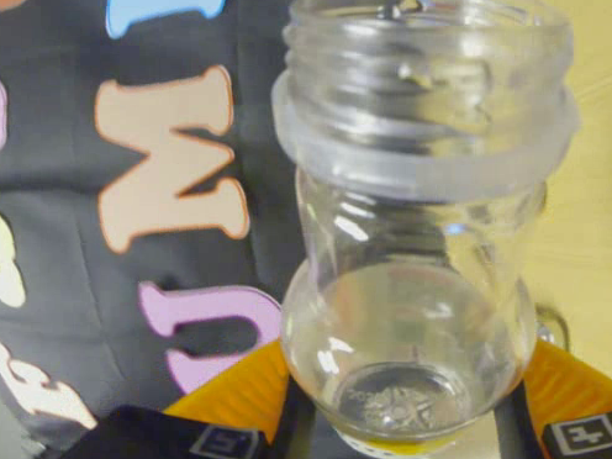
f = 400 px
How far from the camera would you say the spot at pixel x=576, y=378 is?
around 3.6 inches
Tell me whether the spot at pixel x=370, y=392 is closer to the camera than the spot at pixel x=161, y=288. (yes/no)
yes
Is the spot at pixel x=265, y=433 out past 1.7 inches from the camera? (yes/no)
yes
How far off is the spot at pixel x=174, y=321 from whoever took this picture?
around 31.7 inches
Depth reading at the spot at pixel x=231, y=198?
around 30.1 inches
